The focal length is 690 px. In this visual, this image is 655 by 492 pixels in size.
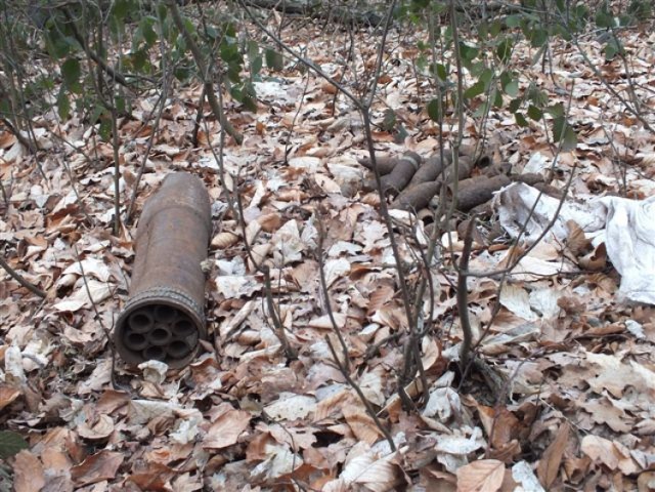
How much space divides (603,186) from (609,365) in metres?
1.71

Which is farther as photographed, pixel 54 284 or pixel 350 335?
pixel 54 284

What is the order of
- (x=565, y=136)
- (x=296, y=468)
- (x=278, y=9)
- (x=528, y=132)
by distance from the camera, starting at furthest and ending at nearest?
1. (x=278, y=9)
2. (x=528, y=132)
3. (x=565, y=136)
4. (x=296, y=468)

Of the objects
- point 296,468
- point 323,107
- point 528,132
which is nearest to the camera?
point 296,468

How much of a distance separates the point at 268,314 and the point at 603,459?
1559 millimetres

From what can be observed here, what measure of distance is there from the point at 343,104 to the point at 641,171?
2353 millimetres

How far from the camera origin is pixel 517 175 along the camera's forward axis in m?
4.04

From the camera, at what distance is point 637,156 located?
13.8 ft

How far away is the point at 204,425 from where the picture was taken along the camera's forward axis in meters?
2.63

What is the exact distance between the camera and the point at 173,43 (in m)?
4.69

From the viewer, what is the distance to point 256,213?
13.1 ft

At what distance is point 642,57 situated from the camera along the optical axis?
6227 millimetres

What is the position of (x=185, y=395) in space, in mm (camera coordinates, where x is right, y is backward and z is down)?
(-583, -2838, 613)

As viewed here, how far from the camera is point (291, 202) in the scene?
4.09m

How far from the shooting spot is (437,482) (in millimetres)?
2201

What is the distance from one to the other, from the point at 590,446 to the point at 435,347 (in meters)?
0.68

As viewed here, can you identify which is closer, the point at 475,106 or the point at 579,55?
the point at 475,106

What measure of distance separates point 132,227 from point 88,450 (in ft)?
5.59

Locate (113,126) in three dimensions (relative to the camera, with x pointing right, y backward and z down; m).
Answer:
(-1.25, -4.02, -0.70)

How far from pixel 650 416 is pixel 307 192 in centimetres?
239

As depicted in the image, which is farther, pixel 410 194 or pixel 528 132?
pixel 528 132

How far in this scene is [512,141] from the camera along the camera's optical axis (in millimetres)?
4605

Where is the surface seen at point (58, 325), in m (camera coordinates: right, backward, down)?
(-1.29, -3.31, 0.38)
